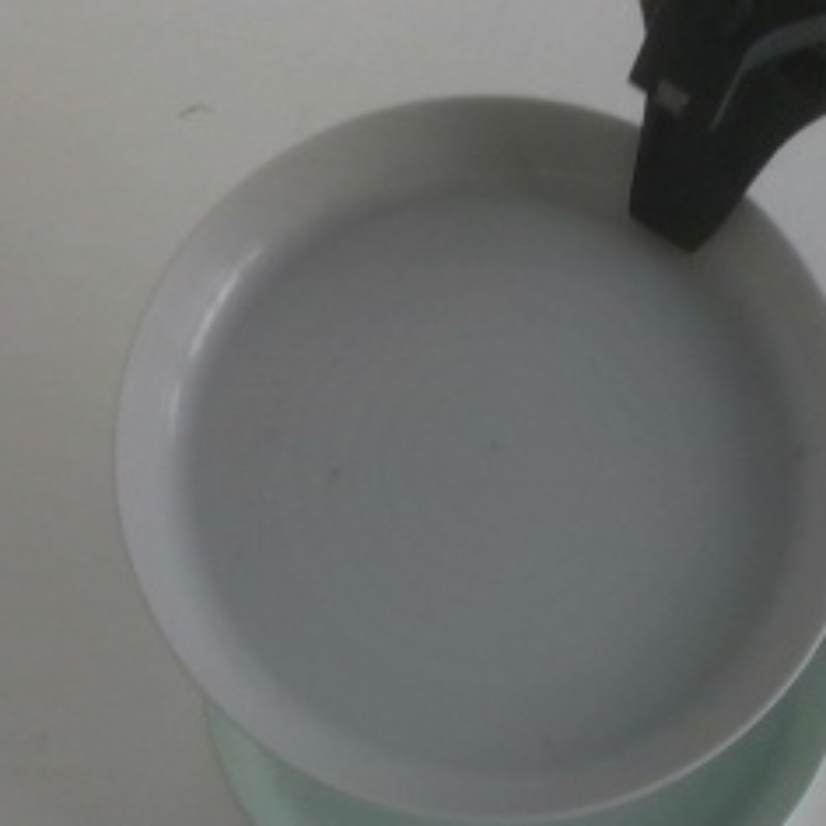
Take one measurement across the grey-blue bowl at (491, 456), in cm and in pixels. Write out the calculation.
True size ≈ 17.6 cm
Edges: (490, 99), (490, 820)
Apparent size = 820 − 99 = 721 px
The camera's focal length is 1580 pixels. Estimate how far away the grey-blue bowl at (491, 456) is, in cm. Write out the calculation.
Distance from the camera = focal length × true size / apparent size = 1580 × 17.6 / 721 = 38.6 cm
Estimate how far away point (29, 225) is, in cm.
60.5
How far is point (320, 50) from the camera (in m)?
0.66
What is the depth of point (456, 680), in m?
0.38
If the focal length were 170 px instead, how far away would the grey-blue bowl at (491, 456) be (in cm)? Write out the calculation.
Distance from the camera = focal length × true size / apparent size = 170 × 17.6 / 721 = 4.1 cm
